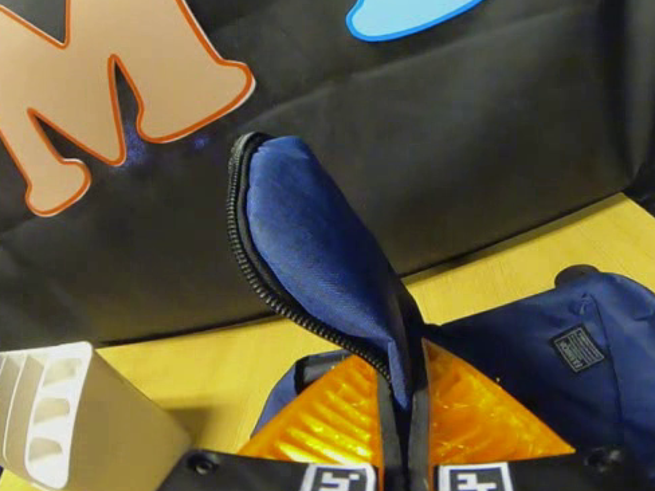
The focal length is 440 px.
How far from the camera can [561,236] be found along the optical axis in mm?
510

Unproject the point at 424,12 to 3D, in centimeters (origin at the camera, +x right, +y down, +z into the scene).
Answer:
(9.0, -25.9, 35.8)

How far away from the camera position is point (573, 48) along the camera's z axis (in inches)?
14.39

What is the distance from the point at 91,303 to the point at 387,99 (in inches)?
23.88

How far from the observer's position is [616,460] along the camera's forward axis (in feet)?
0.213

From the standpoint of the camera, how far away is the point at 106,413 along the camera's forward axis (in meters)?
0.386

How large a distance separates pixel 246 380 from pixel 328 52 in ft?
1.616

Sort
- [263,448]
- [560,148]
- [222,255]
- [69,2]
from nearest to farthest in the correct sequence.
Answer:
[263,448] < [69,2] < [560,148] < [222,255]

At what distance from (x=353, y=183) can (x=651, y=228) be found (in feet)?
1.250

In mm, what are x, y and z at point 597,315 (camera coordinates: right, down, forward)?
(227, 81, 317)

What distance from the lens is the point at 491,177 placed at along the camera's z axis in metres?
0.479

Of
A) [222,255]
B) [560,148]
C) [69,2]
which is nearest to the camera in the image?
[69,2]

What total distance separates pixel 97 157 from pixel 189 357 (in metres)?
0.397

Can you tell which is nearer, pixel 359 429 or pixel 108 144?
pixel 359 429

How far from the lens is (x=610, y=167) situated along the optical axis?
1.532 feet

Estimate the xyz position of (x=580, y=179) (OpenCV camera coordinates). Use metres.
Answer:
(0.325, -0.088, 0.480)

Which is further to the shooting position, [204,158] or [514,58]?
[204,158]

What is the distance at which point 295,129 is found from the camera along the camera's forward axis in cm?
44.5

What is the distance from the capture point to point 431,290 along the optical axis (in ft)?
1.807

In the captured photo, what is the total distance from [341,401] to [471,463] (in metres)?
0.042

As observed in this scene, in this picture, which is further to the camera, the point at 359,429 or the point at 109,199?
the point at 109,199

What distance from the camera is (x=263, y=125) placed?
0.442 meters

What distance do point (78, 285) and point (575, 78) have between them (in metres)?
0.788
